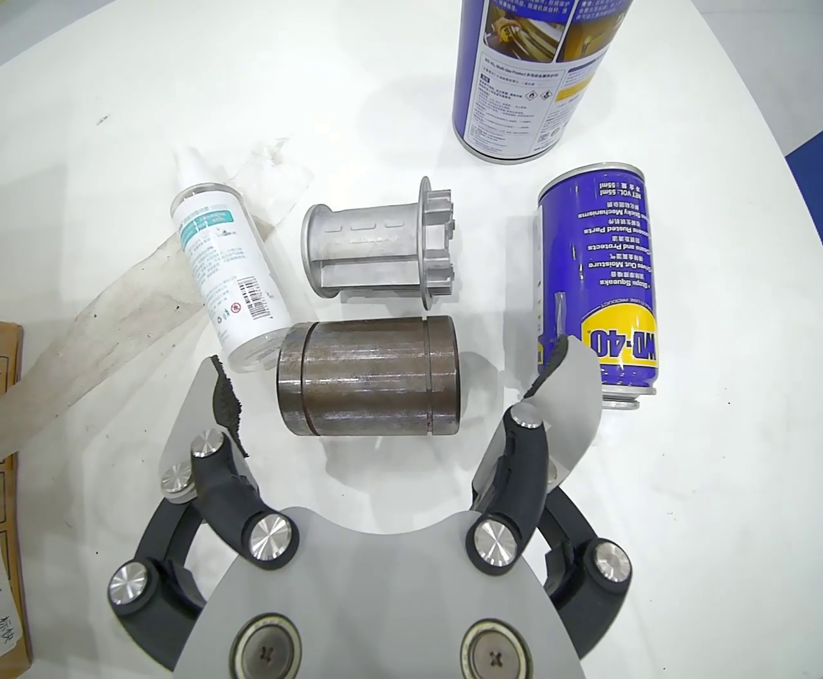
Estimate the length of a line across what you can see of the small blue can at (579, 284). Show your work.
Physical size ≈ 4.3 cm
Edge pixels: (538, 286), (653, 282)
Apparent size = √((653 − 538)² + (286 − 282)²) = 115 px
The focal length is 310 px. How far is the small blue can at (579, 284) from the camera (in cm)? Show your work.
Distance = focal length × physical size ÷ apparent size = 310 × 4.3 ÷ 115 = 11.6 cm
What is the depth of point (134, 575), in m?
0.062
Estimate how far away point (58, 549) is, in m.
0.176
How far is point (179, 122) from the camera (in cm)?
20.7
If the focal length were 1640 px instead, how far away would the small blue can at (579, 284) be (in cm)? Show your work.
Distance = focal length × physical size ÷ apparent size = 1640 × 4.3 ÷ 115 = 61.3 cm
